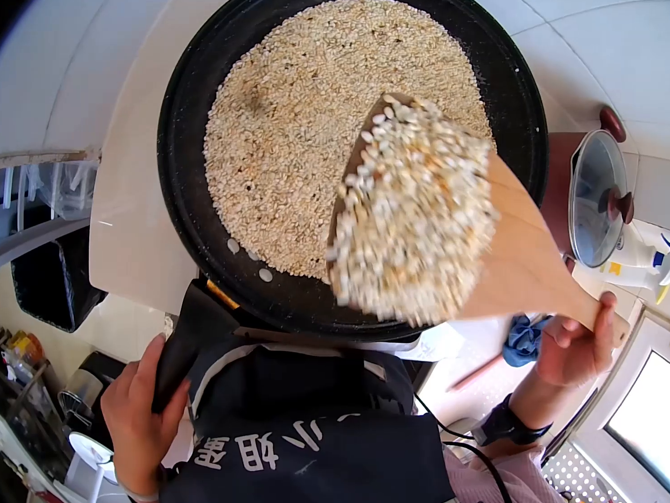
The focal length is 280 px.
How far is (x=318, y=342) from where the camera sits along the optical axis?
32.7 centimetres

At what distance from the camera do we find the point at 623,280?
1.102ft

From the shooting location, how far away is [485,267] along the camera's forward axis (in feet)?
0.387

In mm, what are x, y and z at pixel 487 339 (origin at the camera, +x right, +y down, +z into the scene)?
(313, 181, 490)

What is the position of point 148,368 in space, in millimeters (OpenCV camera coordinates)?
(-153, 89, 172)

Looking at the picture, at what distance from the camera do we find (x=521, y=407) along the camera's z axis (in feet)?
0.715

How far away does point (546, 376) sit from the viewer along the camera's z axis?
0.184 meters

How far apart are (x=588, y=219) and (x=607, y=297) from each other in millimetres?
319

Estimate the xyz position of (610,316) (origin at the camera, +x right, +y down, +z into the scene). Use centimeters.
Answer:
(21.0, 4.7, 12.8)

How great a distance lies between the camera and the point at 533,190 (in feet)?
0.704

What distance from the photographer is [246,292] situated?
7.98 inches

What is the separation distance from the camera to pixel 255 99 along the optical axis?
19.8 centimetres

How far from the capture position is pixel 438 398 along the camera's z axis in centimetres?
49.8
